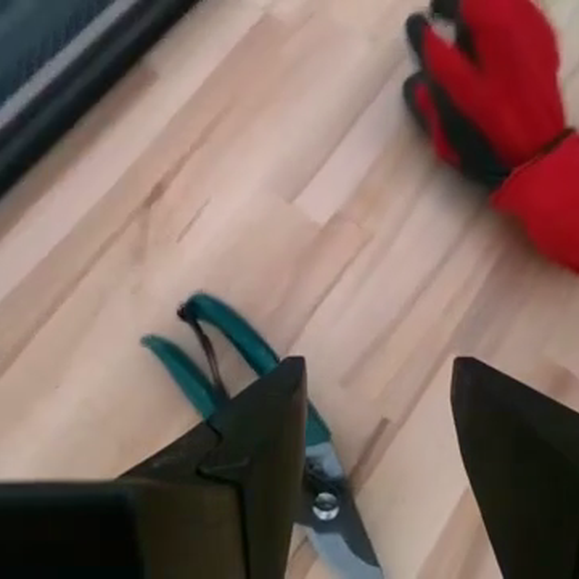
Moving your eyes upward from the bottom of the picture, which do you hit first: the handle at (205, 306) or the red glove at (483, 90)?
the handle
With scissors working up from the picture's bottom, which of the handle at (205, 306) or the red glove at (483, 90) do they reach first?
the handle
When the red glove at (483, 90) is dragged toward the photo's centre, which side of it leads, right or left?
left
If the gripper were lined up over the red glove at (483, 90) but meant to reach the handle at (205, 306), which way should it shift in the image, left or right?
left
